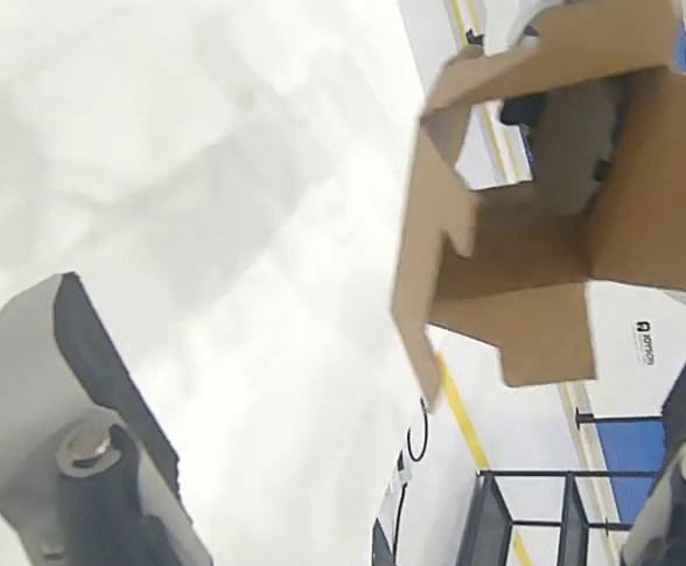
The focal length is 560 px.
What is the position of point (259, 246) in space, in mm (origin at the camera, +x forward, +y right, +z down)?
(403, -58, -25)

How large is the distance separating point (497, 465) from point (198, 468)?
2.47m

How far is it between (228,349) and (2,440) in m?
0.28

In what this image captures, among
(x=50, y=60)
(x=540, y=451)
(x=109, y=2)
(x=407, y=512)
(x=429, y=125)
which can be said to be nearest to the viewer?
(x=429, y=125)

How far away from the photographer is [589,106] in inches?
7.75

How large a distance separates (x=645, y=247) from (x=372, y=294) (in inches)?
15.03

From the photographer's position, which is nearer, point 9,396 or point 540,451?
point 9,396

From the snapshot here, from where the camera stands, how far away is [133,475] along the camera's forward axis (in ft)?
0.28

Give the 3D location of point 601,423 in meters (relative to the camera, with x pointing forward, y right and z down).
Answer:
(3.774, 1.836, 1.001)

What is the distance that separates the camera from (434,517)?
197.4 centimetres

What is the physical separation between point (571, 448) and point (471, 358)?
177.1 cm

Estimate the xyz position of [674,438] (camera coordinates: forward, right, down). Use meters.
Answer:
(0.094, 0.060, 0.028)

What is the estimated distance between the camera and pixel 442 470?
2.08 m

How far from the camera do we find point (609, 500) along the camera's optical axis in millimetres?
3492

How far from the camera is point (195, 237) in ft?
1.15

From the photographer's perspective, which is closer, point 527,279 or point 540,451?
point 527,279

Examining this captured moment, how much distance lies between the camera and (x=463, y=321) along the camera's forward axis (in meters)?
0.21

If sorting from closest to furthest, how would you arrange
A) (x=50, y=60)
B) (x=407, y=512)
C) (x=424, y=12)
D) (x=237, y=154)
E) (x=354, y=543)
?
1. (x=50, y=60)
2. (x=237, y=154)
3. (x=354, y=543)
4. (x=407, y=512)
5. (x=424, y=12)

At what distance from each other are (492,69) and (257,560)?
33.1 centimetres

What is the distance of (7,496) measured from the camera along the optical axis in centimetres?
8.8

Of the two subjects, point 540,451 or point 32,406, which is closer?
point 32,406

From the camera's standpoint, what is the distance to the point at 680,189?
0.15 m

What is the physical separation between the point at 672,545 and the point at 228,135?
1.202 ft
